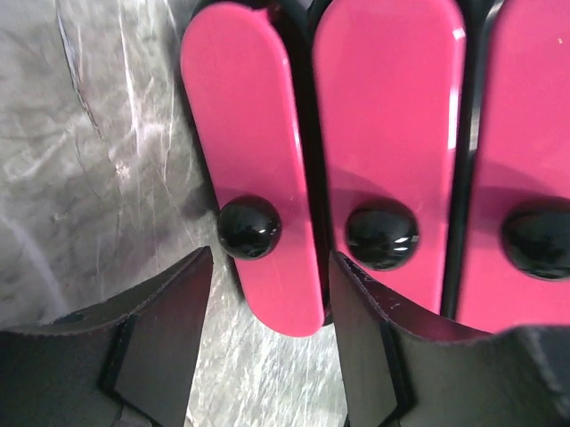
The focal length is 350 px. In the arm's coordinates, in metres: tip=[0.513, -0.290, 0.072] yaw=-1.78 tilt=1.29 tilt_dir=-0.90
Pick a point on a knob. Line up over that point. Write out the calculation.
Knob: pixel (248, 221)
Where the gripper would land: (244, 254)
Gap right in the picture: about 0.000 m
Gap up in the picture: about 0.015 m
Picture right, in the arm's axes = (cos(yaw), sin(yaw)) = (cos(-1.78), sin(-1.78)) = (-0.208, -0.978)
Picture up, in the arm's axes = (-sin(yaw), cos(yaw)) = (0.978, -0.208)
Move = gap right * picture right + gap up * picture up = 0.000 * (-0.208, -0.978) + 0.015 * (0.978, -0.208) = (0.015, -0.003) m
Goal = tip + move = (0.513, -0.290) + (0.015, -0.003) = (0.528, -0.293) m
Distance to move = sqrt(0.015^2 + (-0.003)^2) = 0.015 m
Lined up before moving (within 0.02 m)? 0.015 < 0.02, so yes
